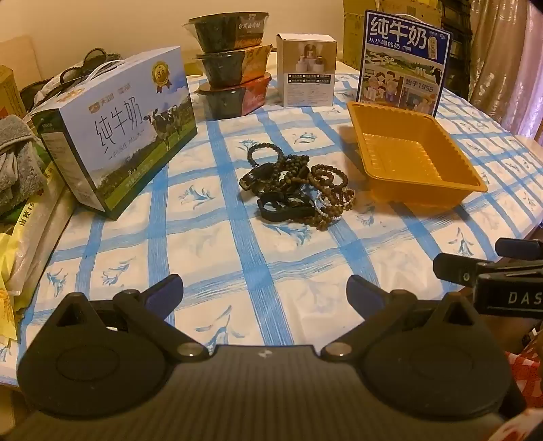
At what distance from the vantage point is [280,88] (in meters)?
0.60

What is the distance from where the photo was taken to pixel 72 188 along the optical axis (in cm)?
34.2

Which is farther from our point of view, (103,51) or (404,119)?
(103,51)

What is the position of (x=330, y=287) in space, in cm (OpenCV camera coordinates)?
(7.1, 7.9, 26.1)

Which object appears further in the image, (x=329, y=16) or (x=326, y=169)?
(x=329, y=16)

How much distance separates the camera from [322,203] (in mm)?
357

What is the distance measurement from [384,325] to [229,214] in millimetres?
292

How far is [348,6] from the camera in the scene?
0.80 m

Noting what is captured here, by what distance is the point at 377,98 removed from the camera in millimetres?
576

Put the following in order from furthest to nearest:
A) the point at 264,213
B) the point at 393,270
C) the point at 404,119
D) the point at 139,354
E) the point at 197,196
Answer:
1. the point at 404,119
2. the point at 197,196
3. the point at 264,213
4. the point at 393,270
5. the point at 139,354

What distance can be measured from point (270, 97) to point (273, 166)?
37.4cm

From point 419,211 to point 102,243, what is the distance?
48.0 centimetres

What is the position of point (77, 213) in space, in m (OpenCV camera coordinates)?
(-0.341, -0.003, 0.370)

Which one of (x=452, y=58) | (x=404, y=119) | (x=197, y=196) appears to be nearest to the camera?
(x=197, y=196)

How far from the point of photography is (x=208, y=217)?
1.121 ft

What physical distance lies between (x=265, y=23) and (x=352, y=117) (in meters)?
0.32

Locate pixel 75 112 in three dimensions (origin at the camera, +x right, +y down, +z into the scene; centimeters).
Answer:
(-23.9, -13.0, 23.5)

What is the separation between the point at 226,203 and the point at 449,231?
33.7cm

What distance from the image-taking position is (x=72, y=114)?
23.1cm

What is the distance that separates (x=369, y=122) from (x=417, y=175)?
0.528 ft

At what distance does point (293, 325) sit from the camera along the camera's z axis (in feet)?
0.77

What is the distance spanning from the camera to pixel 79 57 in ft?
2.72
